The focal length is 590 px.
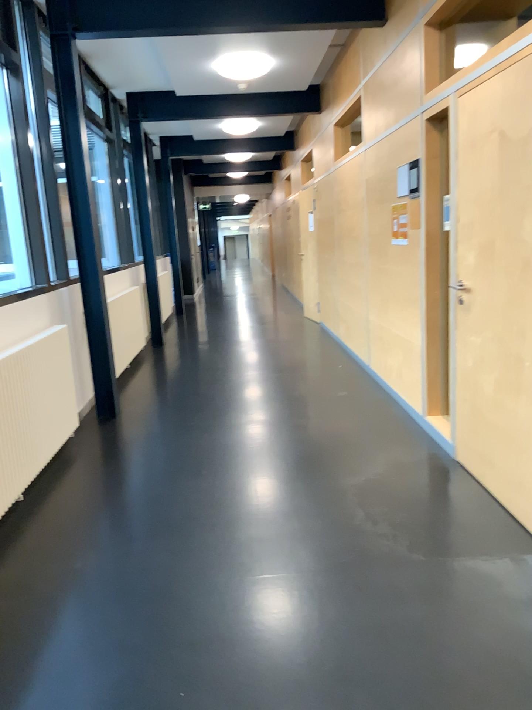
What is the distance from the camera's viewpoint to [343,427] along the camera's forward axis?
13.6 feet

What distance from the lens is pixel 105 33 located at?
4.18 metres

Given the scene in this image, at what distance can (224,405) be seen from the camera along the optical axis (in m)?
4.82

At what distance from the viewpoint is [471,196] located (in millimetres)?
2877

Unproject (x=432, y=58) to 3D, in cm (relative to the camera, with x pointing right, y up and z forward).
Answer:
(101, 175, 357)

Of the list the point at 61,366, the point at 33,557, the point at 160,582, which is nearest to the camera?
the point at 160,582

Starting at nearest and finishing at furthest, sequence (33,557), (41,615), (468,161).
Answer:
(41,615)
(33,557)
(468,161)

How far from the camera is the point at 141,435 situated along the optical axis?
4234mm

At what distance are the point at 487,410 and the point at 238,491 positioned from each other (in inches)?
54.4

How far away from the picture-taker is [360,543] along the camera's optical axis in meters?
2.63

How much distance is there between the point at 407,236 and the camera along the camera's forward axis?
414 centimetres

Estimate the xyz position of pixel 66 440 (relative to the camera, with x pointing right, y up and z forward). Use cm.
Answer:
(-140, -66, 415)

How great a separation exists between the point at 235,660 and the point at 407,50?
3.57 metres

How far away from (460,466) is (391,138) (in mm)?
2285

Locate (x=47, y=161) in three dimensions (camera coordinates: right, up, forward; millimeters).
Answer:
(-1583, 1353, 4281)

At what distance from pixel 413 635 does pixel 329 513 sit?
94 centimetres

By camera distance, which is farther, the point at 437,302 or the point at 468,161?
the point at 437,302

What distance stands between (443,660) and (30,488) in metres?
2.45

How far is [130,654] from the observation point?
6.59ft

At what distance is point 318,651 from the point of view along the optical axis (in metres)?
1.97

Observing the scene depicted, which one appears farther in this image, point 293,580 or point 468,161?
point 468,161

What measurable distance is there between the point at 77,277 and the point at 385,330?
2446mm

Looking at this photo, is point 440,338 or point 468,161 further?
point 440,338
